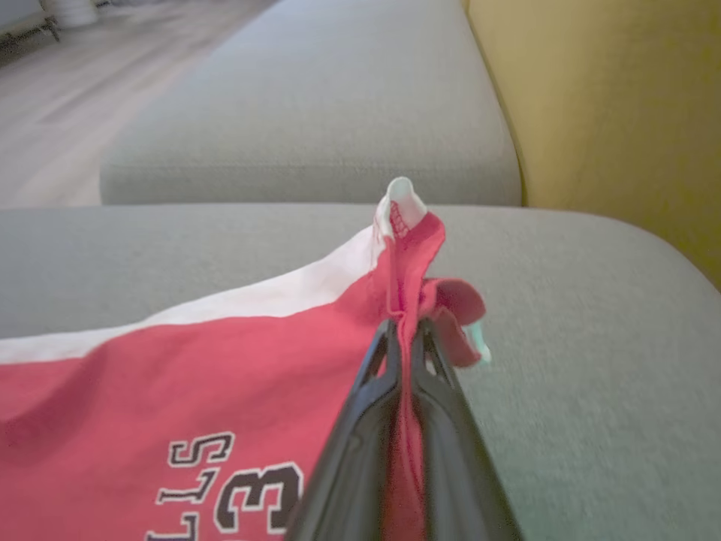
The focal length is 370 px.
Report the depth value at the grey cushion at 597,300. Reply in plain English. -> Roughly 25.0 cm from the viewpoint.
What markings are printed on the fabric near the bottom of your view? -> Black-and-white outlined letters and a number 3
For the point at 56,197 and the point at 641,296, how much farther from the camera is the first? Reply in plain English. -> Estimated 97.1 cm.
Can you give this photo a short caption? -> A gripper pinches the edge of a red and white garment above grey upholstered seating.
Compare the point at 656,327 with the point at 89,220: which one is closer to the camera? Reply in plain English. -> The point at 656,327.
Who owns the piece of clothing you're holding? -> I can't tell from the photo.
